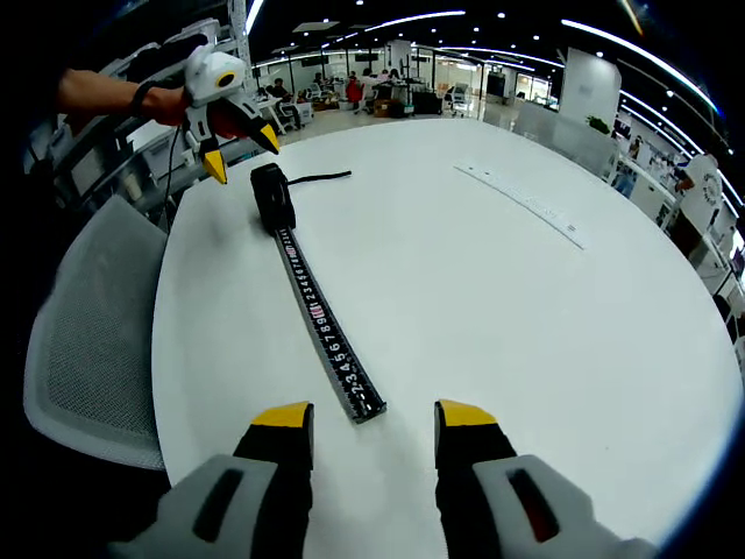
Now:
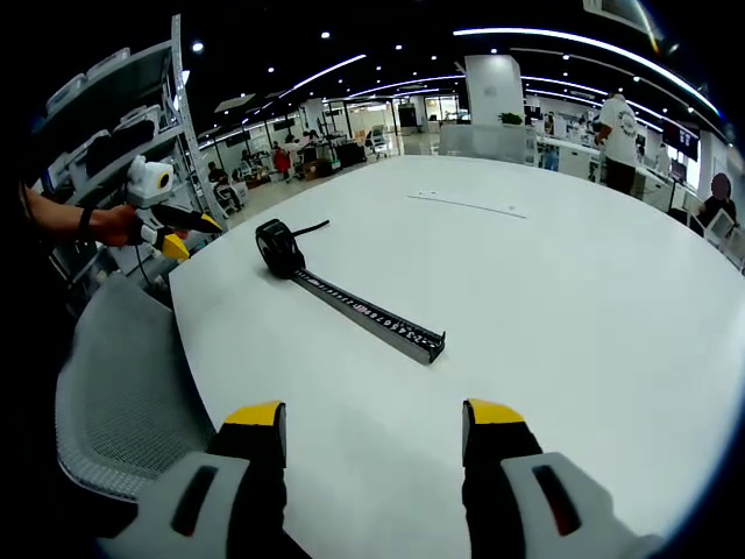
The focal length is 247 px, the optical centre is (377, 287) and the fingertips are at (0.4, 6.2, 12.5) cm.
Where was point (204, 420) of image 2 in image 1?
[149, 385]
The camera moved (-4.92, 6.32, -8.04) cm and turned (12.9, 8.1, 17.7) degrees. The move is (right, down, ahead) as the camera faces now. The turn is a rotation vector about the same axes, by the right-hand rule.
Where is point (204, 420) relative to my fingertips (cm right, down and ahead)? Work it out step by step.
Match in image 1: (149, 385)
Lens distortion: too large to triangulate
Estimated depth ≈ 21.0 cm
Right of the camera ≈ -20.9 cm
Down from the camera ≈ 16.2 cm
From the fingertips = (right, down, depth) - fingertips = (-20.9, 16.2, 21.0) - (0.4, 6.2, 12.5) = (-21.3, 10.0, 8.5) cm
Would the fingertips close on that exact spot? no
